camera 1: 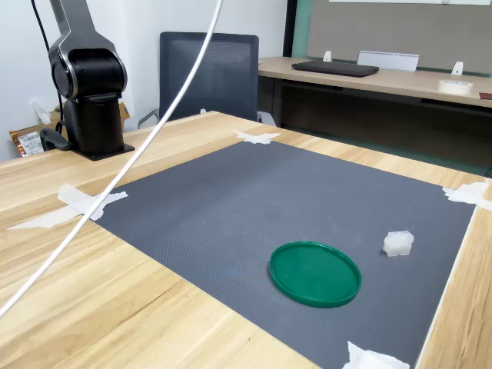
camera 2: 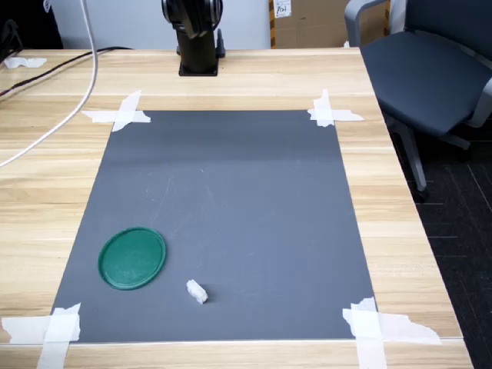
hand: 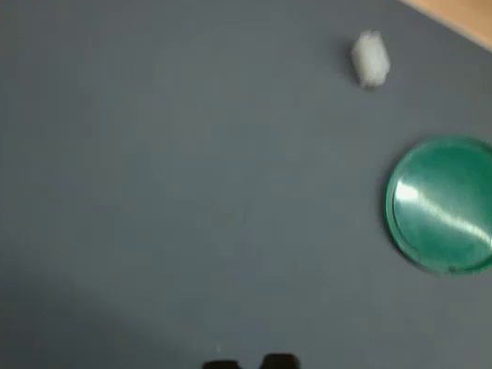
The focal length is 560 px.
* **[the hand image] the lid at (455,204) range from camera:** 0.362 meters
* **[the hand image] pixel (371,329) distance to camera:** 0.352 meters
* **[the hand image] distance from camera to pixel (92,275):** 0.339 meters
